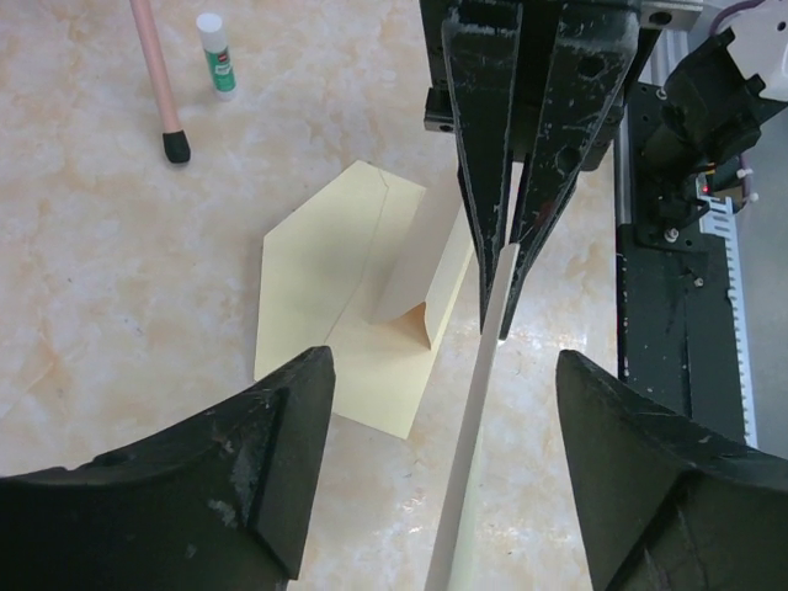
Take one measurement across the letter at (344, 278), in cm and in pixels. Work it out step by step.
Real size ≈ 16.6 cm
Opposite edges: (262, 249), (449, 316)
Size in pixels = √((449 - 262)² + (316 - 249)²) = 199 px
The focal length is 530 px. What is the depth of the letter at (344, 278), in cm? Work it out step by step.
Depth = focal length · real size / size in pixels = 530 · 16.6 / 199 = 44.2 cm
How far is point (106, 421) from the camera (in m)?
0.381
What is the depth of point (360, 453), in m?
0.410
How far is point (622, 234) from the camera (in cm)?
52.4
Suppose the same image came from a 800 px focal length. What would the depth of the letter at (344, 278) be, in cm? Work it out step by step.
Depth = focal length · real size / size in pixels = 800 · 16.6 / 199 = 66.7 cm
